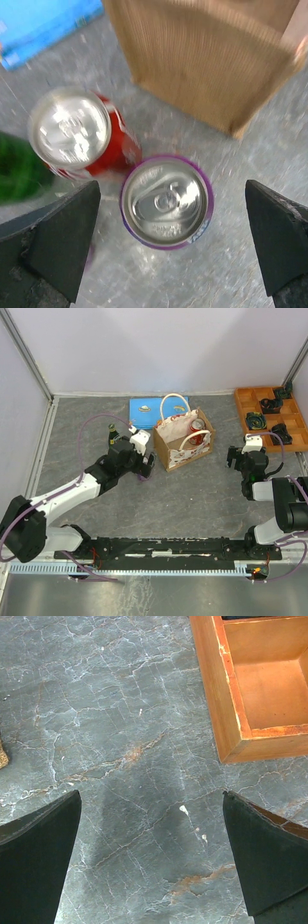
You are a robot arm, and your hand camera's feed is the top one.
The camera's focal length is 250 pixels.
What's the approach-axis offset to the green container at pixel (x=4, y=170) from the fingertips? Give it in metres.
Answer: 0.033 metres
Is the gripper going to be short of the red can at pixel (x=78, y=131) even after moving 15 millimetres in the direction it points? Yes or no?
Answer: Yes
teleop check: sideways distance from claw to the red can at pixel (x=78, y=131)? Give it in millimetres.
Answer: 61 millimetres to the left
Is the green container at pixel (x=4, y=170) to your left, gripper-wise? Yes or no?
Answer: Yes
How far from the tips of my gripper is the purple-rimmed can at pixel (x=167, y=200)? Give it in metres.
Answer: 0.013 metres
